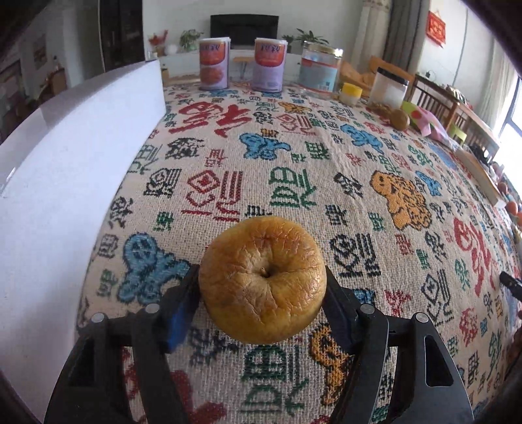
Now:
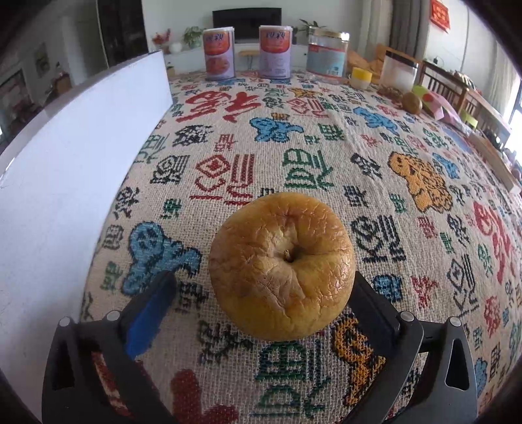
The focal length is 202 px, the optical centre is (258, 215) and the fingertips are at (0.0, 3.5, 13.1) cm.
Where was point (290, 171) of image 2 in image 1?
[276, 189]
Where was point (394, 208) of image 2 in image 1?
[372, 226]
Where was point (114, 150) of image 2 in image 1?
[109, 160]
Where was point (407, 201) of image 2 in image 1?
[385, 219]
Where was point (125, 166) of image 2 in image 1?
[120, 176]
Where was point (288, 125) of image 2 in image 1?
[276, 142]
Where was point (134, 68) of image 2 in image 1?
[131, 77]
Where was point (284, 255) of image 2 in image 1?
[261, 272]
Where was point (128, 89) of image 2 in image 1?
[124, 99]
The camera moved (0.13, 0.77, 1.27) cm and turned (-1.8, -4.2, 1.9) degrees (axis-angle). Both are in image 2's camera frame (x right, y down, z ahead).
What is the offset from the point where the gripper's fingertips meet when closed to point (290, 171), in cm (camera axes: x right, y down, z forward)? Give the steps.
Same point in image 1: (276, 189)
Lens distortion: too large to triangulate
Depth ≈ 16.7 cm
Right of the camera ≈ 2.8 cm
Down from the camera ≈ -3.8 cm
Offset = (right, down, depth) − fingertips = (2.8, -3.8, 16.7) − (0.0, 3.5, 13.1) = (2.8, -7.3, 3.6) cm
Would the fingertips close on that exact spot? no
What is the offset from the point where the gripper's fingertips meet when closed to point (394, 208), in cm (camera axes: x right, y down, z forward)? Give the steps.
Same point in image 1: (372, 226)
Lens distortion: too large to triangulate
Depth ≈ 14.3 cm
Right of the camera ≈ 11.5 cm
Down from the camera ≈ -0.7 cm
Offset = (right, down, depth) − fingertips = (11.5, -0.7, 14.3) − (0.0, 3.5, 13.1) = (11.5, -4.2, 1.2) cm
Would the fingertips close on that exact spot? no
